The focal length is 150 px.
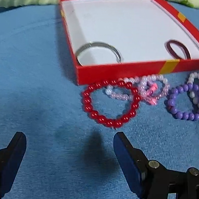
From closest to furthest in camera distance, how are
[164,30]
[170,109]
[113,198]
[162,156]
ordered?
[113,198], [162,156], [170,109], [164,30]

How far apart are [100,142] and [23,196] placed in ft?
0.320

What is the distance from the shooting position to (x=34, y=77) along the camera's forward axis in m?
0.184

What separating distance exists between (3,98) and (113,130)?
5.52 inches

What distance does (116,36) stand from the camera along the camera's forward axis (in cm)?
23.6

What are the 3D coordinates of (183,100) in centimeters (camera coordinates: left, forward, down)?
(-11.7, 18.4, 0.2)

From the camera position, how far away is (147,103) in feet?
0.581

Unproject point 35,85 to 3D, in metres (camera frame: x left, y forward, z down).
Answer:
(0.079, 0.178, -0.017)

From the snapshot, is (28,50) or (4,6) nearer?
(28,50)

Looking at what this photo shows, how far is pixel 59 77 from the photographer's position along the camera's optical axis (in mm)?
187

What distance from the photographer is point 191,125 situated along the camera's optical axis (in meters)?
0.167

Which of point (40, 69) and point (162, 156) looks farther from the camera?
point (40, 69)

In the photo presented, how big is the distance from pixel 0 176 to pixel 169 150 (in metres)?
0.159

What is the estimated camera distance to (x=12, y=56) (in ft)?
0.674

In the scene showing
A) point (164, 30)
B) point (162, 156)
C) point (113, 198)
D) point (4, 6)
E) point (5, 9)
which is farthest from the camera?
point (5, 9)

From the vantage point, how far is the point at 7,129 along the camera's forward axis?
14.4cm

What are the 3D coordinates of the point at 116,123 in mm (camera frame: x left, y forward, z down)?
(-18, 157, 25)

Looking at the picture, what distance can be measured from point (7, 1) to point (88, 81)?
0.328 meters

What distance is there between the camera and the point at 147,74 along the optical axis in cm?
19.3

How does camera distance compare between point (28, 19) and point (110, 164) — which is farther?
point (28, 19)

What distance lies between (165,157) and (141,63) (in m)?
0.109

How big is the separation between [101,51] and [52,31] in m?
0.106

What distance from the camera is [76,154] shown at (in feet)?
0.463
